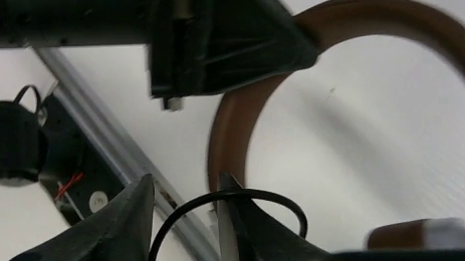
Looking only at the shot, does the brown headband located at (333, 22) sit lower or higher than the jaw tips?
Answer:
higher
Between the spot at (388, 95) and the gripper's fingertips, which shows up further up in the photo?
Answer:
the spot at (388, 95)
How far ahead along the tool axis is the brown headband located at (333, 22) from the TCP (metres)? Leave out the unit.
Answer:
0.101
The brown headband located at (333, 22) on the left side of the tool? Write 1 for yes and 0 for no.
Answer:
0
